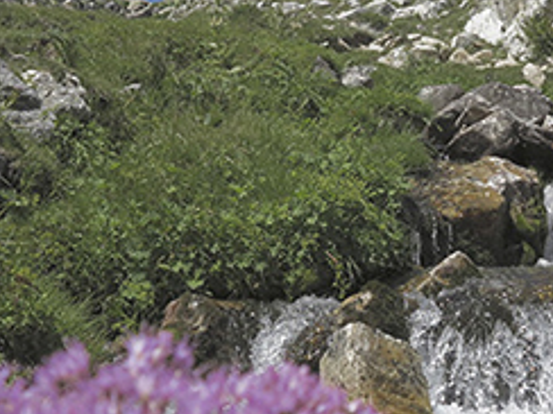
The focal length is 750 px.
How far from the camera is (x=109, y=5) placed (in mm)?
55245

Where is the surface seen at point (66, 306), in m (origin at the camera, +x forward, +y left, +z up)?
(8.53, 2.32, -1.12)

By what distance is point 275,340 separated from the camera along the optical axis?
31.5 feet

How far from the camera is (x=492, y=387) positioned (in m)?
9.31

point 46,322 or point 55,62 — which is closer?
point 46,322

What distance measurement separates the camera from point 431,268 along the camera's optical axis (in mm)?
11287

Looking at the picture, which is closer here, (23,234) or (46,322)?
(46,322)

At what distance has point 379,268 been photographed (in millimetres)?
10597

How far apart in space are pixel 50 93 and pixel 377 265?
23.5 ft

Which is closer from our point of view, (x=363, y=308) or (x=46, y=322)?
(x=46, y=322)

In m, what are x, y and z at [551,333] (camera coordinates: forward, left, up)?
(9.59, -3.64, -1.67)

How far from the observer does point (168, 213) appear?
33.0ft

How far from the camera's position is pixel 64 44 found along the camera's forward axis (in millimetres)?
17635

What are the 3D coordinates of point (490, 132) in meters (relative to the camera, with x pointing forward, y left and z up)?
(14.33, -4.15, 1.44)

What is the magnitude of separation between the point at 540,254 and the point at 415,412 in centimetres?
580

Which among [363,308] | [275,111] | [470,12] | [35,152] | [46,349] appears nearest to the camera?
[46,349]

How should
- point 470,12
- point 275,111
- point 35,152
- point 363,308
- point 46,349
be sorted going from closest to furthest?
point 46,349 → point 363,308 → point 35,152 → point 275,111 → point 470,12

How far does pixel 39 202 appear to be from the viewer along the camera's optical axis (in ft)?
36.9

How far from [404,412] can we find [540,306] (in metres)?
2.90

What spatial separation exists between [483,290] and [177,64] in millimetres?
10237

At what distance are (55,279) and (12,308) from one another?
5.46ft

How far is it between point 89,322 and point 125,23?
13247 mm

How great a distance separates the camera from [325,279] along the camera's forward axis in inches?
405
